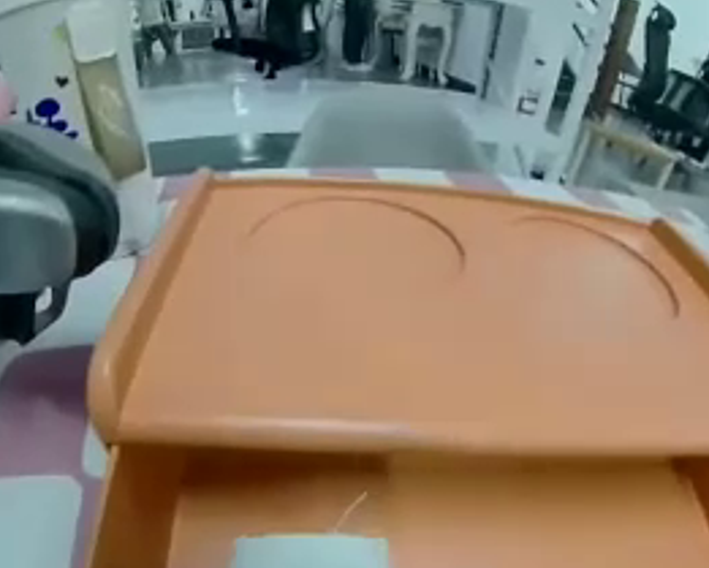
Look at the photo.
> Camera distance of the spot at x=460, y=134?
Depth: 707 mm.
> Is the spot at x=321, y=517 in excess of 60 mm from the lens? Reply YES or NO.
YES
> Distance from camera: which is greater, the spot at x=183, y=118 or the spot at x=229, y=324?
The spot at x=183, y=118 is the more distant one.
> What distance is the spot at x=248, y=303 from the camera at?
Approximately 125 mm.
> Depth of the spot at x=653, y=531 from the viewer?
Close to 137 mm.
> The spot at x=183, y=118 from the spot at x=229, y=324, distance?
Around 1394 mm.
